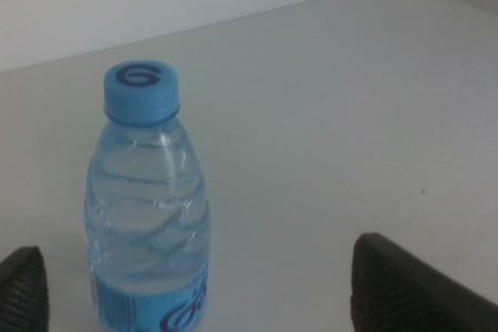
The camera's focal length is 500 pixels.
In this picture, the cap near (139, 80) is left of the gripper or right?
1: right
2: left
2: left
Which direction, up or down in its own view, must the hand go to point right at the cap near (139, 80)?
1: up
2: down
1: up
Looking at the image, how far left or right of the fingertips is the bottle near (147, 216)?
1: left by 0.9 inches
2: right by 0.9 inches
1: left by 0.9 inches
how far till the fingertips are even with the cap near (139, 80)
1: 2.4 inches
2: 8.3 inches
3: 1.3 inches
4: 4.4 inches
4: 4.4 inches
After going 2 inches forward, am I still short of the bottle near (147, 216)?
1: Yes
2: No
1: Yes
